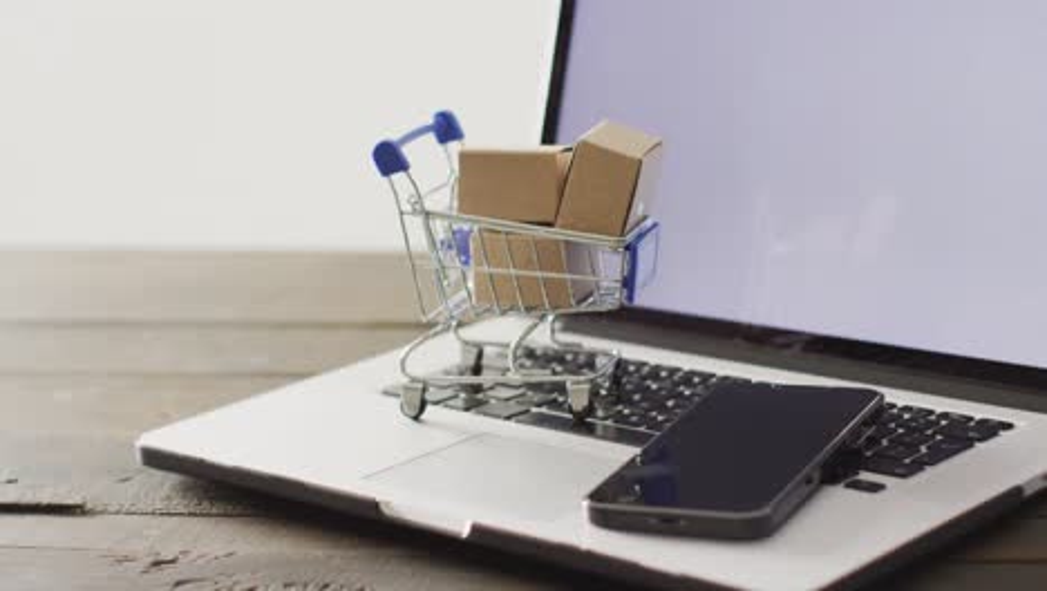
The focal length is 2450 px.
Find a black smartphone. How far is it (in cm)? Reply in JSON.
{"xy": [737, 460], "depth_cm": 94.4}
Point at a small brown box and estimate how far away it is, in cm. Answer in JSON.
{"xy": [513, 182], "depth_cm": 103.6}
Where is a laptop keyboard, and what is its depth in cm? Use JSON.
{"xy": [678, 392], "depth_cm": 108.9}
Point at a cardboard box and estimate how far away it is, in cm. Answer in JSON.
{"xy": [611, 180], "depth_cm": 102.8}
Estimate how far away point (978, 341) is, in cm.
109.3
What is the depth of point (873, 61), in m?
1.137
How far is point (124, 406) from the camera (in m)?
1.176
